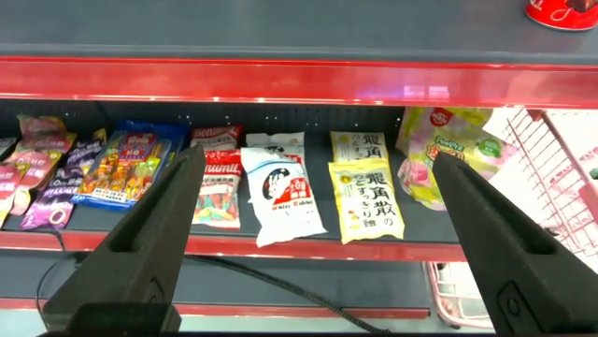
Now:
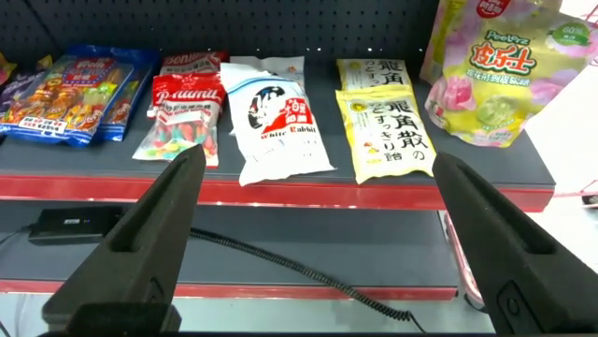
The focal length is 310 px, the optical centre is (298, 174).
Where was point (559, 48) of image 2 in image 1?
[481, 157]
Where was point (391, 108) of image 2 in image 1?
[370, 180]
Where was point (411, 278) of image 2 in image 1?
[391, 301]
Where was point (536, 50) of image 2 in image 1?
[468, 155]
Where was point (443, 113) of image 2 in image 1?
[409, 185]
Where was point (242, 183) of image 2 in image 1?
[259, 245]
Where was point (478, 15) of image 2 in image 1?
[431, 123]
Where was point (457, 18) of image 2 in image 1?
[416, 122]
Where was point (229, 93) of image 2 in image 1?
[248, 171]
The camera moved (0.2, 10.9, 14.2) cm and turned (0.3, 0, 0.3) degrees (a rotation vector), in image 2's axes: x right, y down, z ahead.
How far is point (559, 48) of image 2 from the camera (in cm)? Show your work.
Same point in image 1: (481, 157)
Lens distortion: small
Corrected for the turn = (481, 157) rotated by (-0.3, 0, -0.3) degrees = (481, 158)
Shift in y = 158 − 48 = 110 px
Pixels from centre = 158 − 174 = -16 px
Depth = (focal length × move down − pixels from centre × move ahead) / shift = (310 × 10.9 − (-16) × 14.2) / 110 = (3379 − (-227.2)) / 110 = 3606.2 / 110 = 32.8 cm
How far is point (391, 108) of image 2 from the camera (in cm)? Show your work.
Same point in image 1: (370, 180)
Lens distortion: small
Corrected for the turn = (370, 180) rotated by (-0.3, 0, -0.3) degrees = (370, 181)
Shift in y = 181 − 108 = 73 px
Pixels from centre = 181 − 174 = 7 px
Depth = (focal length × move down − pixels from centre × move ahead) / shift = (310 × 10.9 − 7 × 14.2) / 73 = (3379 − 99.4) / 73 = 3279.6 / 73 = 44.9 cm
